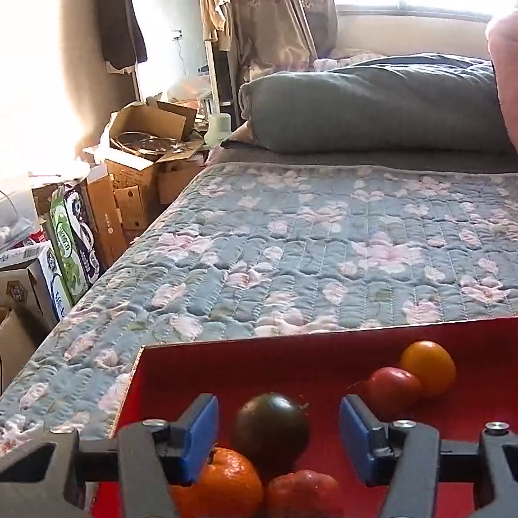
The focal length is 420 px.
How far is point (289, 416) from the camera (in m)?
0.19
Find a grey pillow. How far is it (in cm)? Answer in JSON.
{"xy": [370, 105], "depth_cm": 62.9}
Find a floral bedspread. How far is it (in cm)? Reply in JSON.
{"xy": [335, 246], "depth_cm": 39.7}
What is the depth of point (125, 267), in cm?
39.2
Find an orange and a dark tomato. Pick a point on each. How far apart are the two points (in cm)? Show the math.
Orange: at (430, 366), depth ≈ 22.1 cm
Dark tomato: at (273, 427), depth ≈ 18.6 cm
Offset across the image ≈ 8.9 cm
Depth offset = 22.1 − 18.6 = 3.5 cm
Distance = √(offset across the image² + depth offset²) = √(8.9² + 3.5²) = 9.6 cm
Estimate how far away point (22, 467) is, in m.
0.08
